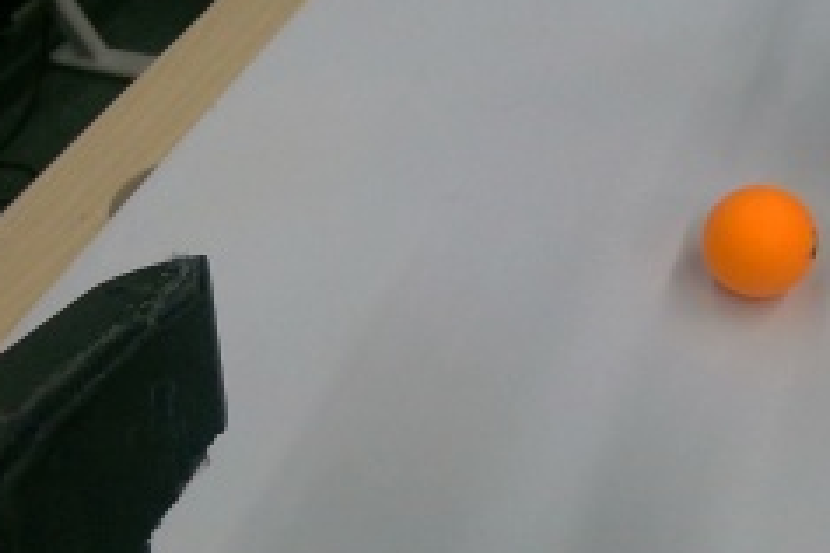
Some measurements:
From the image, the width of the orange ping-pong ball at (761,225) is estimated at 1.5 inches.
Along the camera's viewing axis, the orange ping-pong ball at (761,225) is 10.2 inches out.
